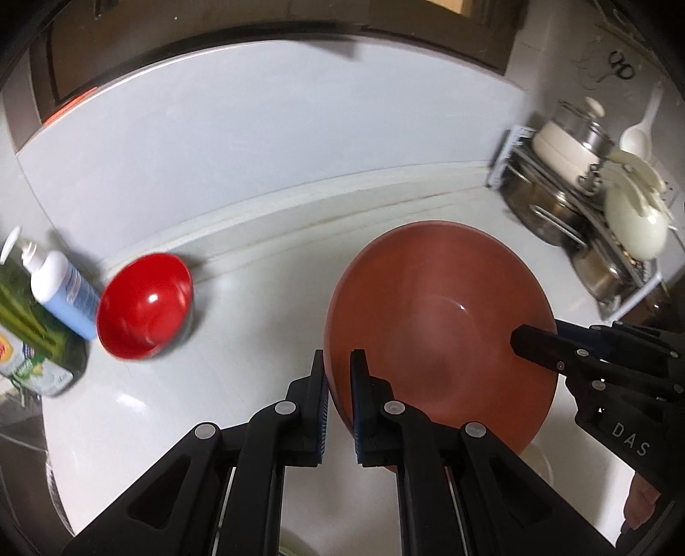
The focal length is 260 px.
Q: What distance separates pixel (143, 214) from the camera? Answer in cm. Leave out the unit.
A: 21
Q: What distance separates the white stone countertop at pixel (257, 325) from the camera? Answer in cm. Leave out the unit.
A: 26
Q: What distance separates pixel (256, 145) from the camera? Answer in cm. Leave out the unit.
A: 22
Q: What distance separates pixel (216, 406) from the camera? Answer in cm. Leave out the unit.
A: 21
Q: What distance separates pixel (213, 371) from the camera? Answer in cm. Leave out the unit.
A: 22
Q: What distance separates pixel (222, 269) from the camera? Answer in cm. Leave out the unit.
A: 29
